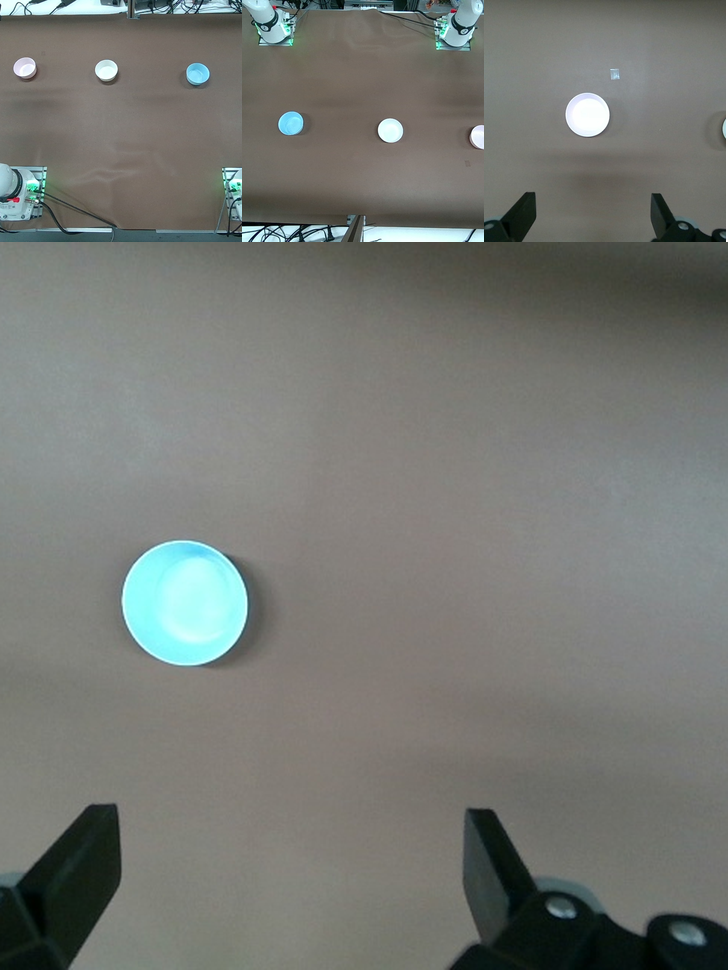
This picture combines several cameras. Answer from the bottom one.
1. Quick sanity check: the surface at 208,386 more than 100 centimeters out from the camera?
No
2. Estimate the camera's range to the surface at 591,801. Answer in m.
0.625 meters
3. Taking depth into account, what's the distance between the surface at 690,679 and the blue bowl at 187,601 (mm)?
520 millimeters
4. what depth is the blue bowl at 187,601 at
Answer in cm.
58.8 centimeters
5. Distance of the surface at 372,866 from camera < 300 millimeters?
No
